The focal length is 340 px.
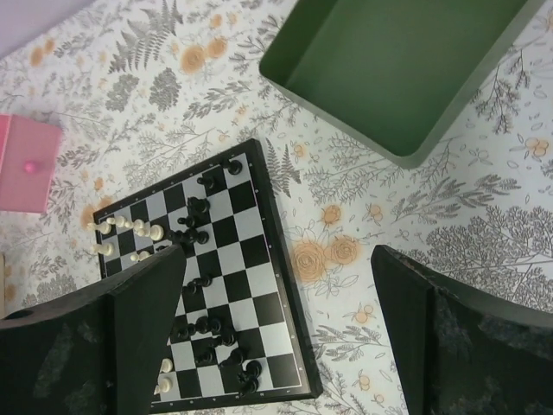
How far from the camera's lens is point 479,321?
0.07 meters

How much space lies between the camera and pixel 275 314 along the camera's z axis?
35.4 cm

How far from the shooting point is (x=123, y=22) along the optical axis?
0.53 metres

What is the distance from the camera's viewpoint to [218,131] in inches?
16.86

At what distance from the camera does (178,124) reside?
45.8cm

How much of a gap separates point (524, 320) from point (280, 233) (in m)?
0.31

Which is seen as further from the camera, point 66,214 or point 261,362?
point 66,214

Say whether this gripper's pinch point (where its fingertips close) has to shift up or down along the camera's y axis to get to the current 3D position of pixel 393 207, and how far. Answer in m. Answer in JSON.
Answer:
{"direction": "up", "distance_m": 0.023}

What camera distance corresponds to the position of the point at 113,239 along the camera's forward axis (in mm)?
470

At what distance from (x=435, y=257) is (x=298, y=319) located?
14.5 centimetres

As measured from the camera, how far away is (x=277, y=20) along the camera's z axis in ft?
1.33

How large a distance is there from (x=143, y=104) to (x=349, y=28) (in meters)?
0.30

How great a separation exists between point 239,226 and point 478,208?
237 millimetres

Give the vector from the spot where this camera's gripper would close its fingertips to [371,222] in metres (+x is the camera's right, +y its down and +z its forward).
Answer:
(0.093, -0.008, 0.187)

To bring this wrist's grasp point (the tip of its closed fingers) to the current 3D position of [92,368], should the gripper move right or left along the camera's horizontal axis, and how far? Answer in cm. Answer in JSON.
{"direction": "left", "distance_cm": 4.2}

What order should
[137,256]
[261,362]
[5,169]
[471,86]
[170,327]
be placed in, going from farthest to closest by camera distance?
1. [5,169]
2. [137,256]
3. [261,362]
4. [471,86]
5. [170,327]

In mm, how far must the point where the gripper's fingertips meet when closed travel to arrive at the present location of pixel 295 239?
222

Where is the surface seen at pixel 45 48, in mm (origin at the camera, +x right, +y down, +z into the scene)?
(-433, -300, 618)

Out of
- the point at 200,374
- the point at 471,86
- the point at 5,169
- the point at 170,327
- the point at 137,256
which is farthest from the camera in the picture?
the point at 5,169

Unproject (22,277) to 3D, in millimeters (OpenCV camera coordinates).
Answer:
(-453, 116, 587)

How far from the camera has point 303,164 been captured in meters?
0.37

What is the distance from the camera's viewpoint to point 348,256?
34.3 centimetres

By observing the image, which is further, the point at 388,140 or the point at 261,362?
the point at 261,362

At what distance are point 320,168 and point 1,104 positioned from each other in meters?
0.69

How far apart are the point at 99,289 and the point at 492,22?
1.225ft

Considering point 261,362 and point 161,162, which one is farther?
point 161,162

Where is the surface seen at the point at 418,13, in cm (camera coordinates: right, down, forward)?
(13.8, -19.6, 33.2)
